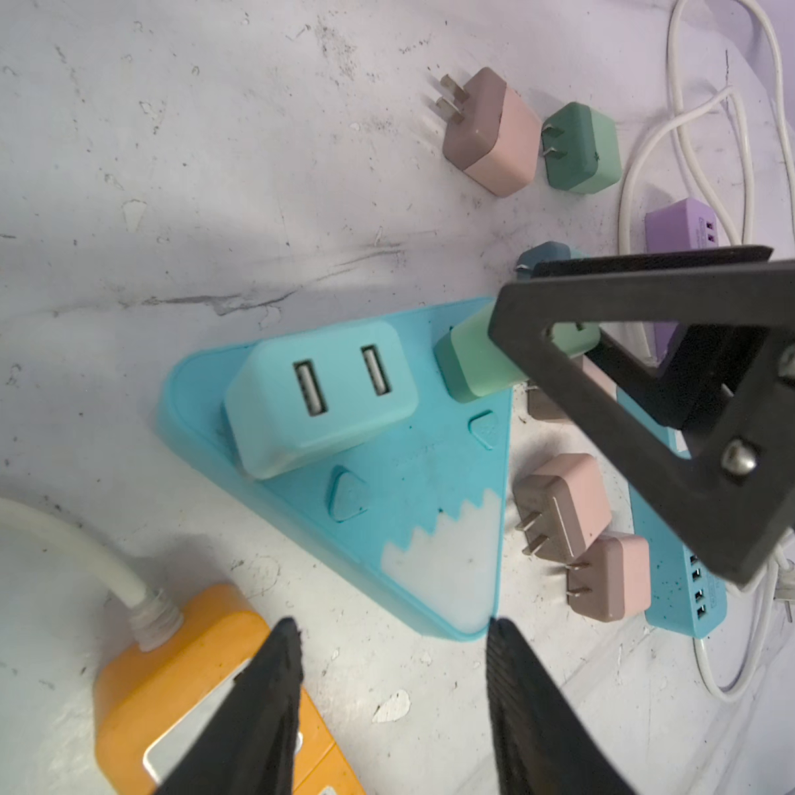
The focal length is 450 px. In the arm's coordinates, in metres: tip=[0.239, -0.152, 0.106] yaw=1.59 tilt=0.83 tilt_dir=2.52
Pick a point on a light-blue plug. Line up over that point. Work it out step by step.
Light-blue plug: at (321, 387)
Where the gripper would land: (266, 571)
Gap right in the image ≈ -0.015 m (as if seen from straight overhead; perspective puts the point's pixel right of the landing spot)
Gap up in the image ≈ 0.052 m
Image right, in the arm's axes = (cos(yaw), sin(yaw)) = (cos(1.59), sin(1.59)) = (-0.019, 1.000)
Image up, in the arm's axes = (-sin(yaw), cos(yaw)) = (-1.000, -0.019)
Move = gap right × image right + gap up × image up = -0.015 × (-0.019, 1.000) + 0.052 × (-1.000, -0.019) = (-0.052, -0.016) m
Target = tip + move = (0.239, -0.152) + (-0.052, -0.016) = (0.187, -0.168) m
Length of the move = √((-0.052)² + (-0.016)²) = 0.054 m
Lined up to begin with (within 0.02 m)? 0.054 ≥ 0.02, so no
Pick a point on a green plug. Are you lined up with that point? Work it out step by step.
Green plug: at (578, 134)
Where the gripper would land: (266, 571)
Gap right in the image ≈ 0.166 m
Gap up in the image ≈ 0.221 m
Image right, in the arm's axes = (cos(yaw), sin(yaw)) = (cos(1.59), sin(1.59)) = (-0.019, 1.000)
Image up, in the arm's axes = (-sin(yaw), cos(yaw)) = (-1.000, -0.019)
Move = gap right × image right + gap up × image up = 0.166 × (-0.019, 1.000) + 0.221 × (-1.000, -0.019) = (-0.224, 0.162) m
Target = tip + move = (0.239, -0.152) + (-0.224, 0.162) = (0.015, 0.010) m
Length of the move = √((-0.224)² + 0.162²) = 0.276 m
Lined up (within 0.02 m)? 0.276 ≥ 0.02, so no
